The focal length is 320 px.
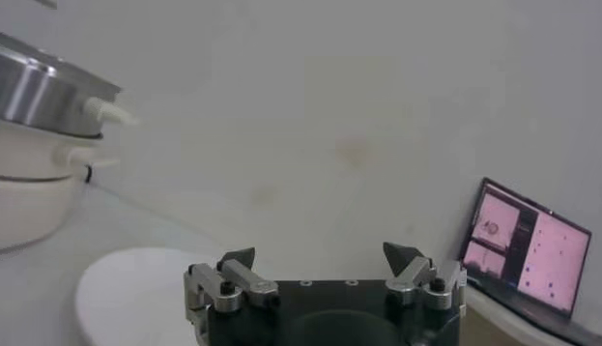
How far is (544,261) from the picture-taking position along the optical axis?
0.80 metres

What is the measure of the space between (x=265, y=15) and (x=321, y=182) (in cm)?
39.6

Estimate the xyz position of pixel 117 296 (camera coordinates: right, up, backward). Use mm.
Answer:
(-203, -136, -351)

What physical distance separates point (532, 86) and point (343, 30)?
19.95 inches

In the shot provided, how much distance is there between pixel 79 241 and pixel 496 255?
0.87m

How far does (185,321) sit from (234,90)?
0.51 metres

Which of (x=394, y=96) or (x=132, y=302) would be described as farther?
(x=394, y=96)

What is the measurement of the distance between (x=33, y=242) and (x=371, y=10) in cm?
75.9

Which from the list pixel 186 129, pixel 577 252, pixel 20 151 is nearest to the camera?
pixel 20 151

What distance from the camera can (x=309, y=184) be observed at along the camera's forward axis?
75.3 cm

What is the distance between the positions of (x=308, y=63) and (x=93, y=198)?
53.3 cm

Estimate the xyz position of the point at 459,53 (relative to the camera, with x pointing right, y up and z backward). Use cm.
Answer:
(38.5, 28.9, -76.5)

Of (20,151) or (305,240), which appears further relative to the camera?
(305,240)

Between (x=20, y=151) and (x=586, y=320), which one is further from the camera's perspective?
(x=586, y=320)

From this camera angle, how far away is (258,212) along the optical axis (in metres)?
0.74

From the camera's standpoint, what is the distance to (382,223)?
78.0cm

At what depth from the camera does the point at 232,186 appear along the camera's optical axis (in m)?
0.73

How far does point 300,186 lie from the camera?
2.465 feet

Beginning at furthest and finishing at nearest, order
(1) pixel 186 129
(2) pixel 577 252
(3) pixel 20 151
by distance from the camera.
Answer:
(2) pixel 577 252, (1) pixel 186 129, (3) pixel 20 151

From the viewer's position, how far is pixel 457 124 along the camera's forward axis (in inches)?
30.67

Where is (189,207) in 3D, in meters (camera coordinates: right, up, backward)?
(-0.252, -0.078, -0.727)

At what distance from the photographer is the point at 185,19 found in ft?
2.35

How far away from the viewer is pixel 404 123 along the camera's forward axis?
765mm
